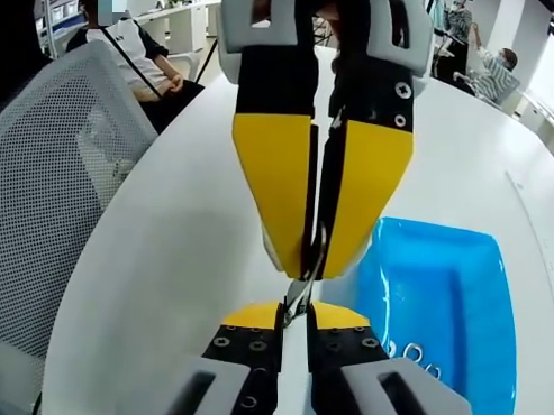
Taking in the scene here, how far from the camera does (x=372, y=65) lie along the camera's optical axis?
0.184 feet

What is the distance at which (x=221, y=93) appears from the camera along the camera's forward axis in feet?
1.127

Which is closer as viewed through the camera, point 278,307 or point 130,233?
point 278,307

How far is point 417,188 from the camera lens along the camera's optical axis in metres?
0.237

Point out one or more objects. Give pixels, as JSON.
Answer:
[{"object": "mesh chair", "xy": [37, 203]}]

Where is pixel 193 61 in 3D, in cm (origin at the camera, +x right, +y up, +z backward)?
(-39.1, 65.1, -87.6)

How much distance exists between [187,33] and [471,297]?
11.573 feet

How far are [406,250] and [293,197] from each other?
0.139m

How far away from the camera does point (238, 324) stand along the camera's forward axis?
3.31 inches

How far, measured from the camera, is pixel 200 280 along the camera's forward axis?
166 millimetres

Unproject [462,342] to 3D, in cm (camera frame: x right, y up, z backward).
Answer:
(14.8, -11.6, -12.7)

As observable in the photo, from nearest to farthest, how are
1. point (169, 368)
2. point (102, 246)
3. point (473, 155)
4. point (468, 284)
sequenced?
point (169, 368) → point (468, 284) → point (102, 246) → point (473, 155)

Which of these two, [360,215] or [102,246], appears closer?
[360,215]

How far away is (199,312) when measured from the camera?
151 millimetres

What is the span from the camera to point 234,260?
0.178 meters

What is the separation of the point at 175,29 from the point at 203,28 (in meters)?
0.447

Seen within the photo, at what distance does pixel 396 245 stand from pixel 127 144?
301mm

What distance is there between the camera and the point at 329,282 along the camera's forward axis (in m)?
0.171
